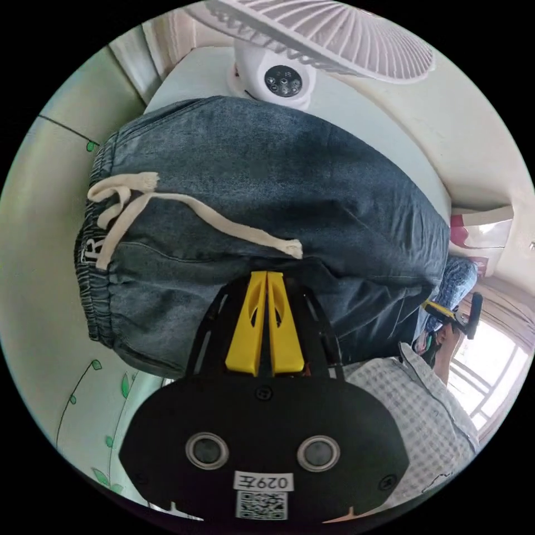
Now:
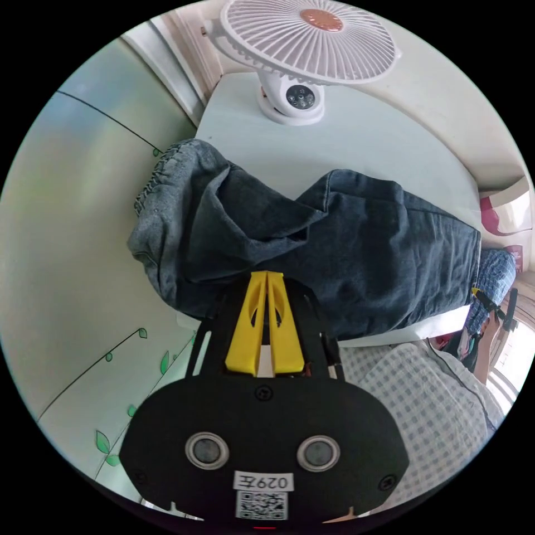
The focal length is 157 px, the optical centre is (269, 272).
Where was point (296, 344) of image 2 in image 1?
on the gripper
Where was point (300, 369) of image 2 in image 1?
on the gripper
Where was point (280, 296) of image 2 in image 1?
on the gripper
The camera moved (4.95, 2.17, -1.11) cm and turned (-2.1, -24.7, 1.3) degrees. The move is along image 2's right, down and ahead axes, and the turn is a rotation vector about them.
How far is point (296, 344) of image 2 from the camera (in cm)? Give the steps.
Match in image 1: it moves with the camera, so can't triangulate
Depth ≈ 7.0 cm
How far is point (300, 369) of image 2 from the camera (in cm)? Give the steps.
Match in image 1: it moves with the camera, so can't triangulate
Depth ≈ 6.0 cm
